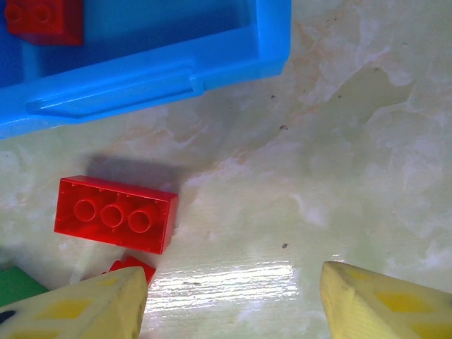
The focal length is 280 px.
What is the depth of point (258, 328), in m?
0.175
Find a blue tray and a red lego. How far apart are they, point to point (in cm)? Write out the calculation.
Blue tray: pixel (150, 53), depth ≈ 11.0 cm
Red lego: pixel (131, 217), depth ≈ 15.2 cm
Offset in the image plane ≈ 7.7 cm
Depth offset = 15.2 - 11.0 = 4.2 cm
Total distance = sqrt(offset in the image plane^2 + depth offset^2) = sqrt(7.7^2 + 4.2^2) = 8.8 cm
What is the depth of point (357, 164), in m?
0.162
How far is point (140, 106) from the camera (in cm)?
14.3
